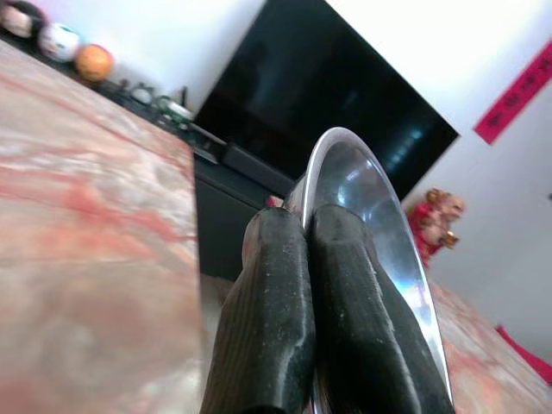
Query: The spot at pixel column 72, row 47 nearer to the lens than the spot at pixel column 429, row 325?
Result: No.
Query: Which is nearer to us in this shot, the spot at pixel column 492, row 336 or the spot at pixel column 188, row 219?
Result: The spot at pixel column 188, row 219.
Query: the spot at pixel column 344, row 175 further than 3.6 in from cam
Result: Yes.
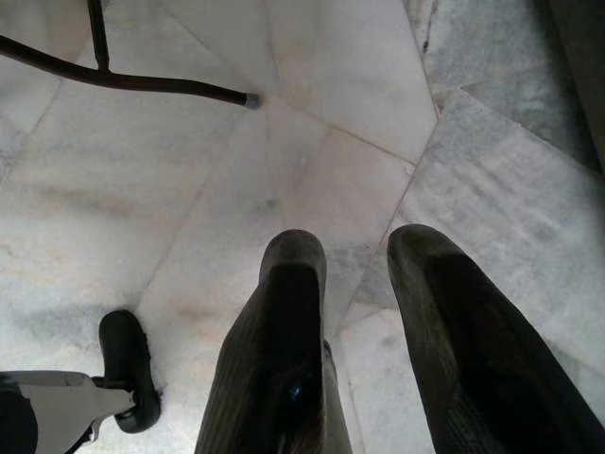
Query: the spot at pixel column 351, row 279 further than 10 in from cam
Result: Yes.
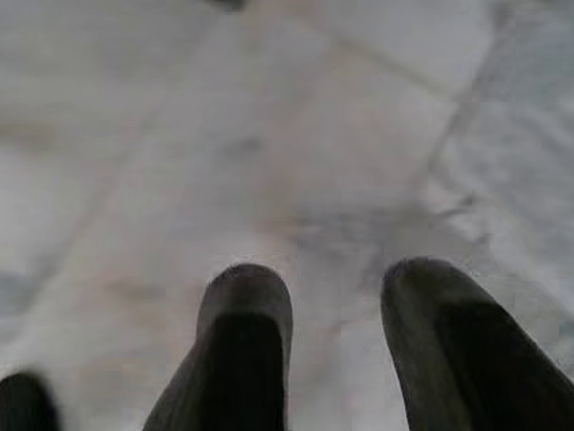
Query: the spot at pixel column 450, row 138 further than 12 in from cam
Result: Yes.
